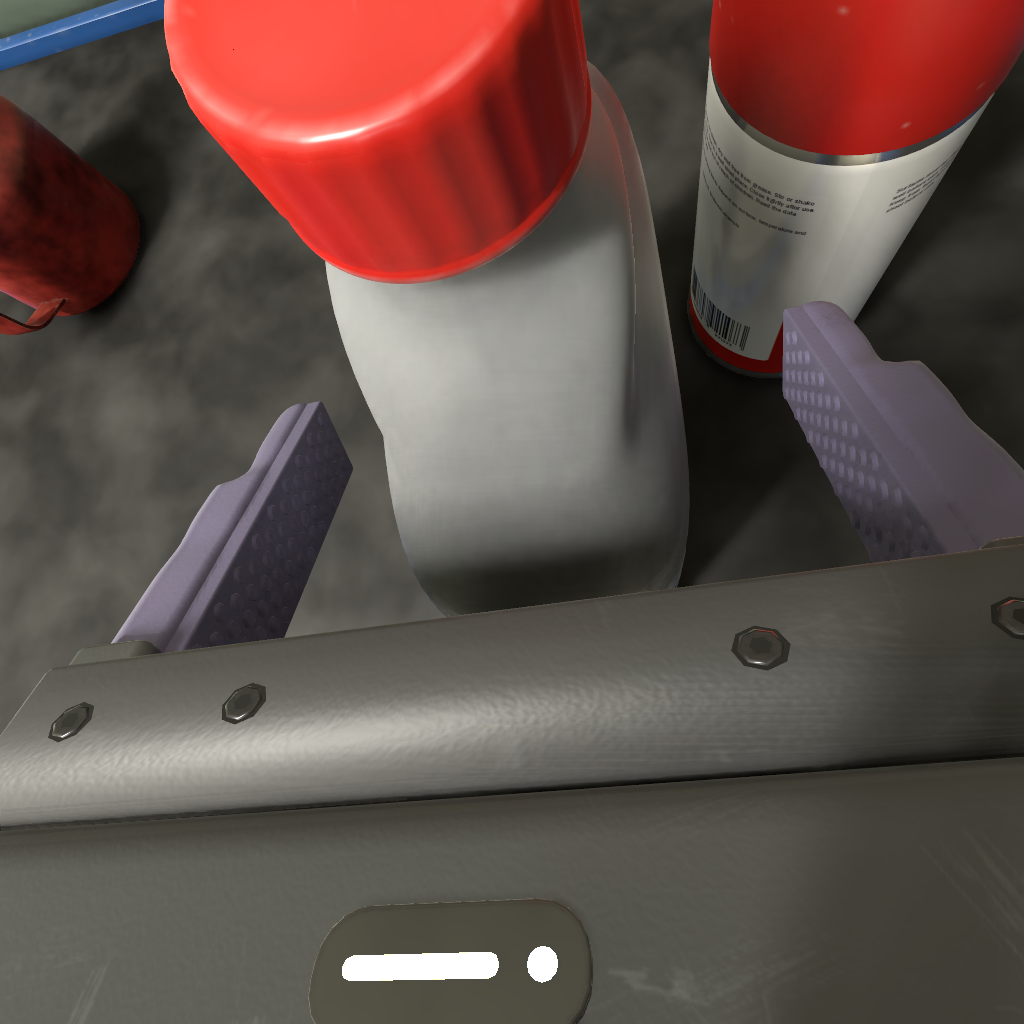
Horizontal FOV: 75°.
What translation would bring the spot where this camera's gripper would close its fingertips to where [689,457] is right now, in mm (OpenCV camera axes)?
(64, 4, 120)

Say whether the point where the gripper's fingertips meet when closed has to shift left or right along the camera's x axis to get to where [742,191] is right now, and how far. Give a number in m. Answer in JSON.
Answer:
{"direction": "right", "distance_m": 0.052}

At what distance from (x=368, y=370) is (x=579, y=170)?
0.04 m

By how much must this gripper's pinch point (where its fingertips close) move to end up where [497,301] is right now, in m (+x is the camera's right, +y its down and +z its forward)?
(-0.010, -0.001, -0.065)

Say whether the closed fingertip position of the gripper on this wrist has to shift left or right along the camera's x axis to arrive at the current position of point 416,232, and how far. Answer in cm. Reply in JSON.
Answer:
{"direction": "left", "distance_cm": 1.7}

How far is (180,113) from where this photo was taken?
0.36 meters

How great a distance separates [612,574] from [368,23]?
0.08m

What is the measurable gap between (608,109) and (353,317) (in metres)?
0.07

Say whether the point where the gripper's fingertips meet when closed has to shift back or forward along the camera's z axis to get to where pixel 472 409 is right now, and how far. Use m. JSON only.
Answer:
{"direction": "back", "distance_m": 0.056}

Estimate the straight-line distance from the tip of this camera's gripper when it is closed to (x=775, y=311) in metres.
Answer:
0.11

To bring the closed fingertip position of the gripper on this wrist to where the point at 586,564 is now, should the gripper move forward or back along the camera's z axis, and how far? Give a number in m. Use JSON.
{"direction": "back", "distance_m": 0.043}

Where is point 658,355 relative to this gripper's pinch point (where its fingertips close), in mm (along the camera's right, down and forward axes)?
(17, 0, -38)

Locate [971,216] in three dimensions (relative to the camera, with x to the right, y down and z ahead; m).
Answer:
(0.181, -0.116, 0.263)

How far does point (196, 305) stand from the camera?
1.106 feet

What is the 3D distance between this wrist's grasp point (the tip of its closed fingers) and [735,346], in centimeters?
13.3

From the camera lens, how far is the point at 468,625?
69mm

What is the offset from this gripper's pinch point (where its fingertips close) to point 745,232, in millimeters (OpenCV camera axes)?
(57, -52, 36)

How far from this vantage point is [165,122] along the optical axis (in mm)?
363

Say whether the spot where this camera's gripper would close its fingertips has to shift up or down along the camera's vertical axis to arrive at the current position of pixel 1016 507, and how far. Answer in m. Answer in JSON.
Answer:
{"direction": "down", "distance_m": 0.026}

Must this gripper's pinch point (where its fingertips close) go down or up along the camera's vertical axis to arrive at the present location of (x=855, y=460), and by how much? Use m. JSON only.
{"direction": "down", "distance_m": 0.018}
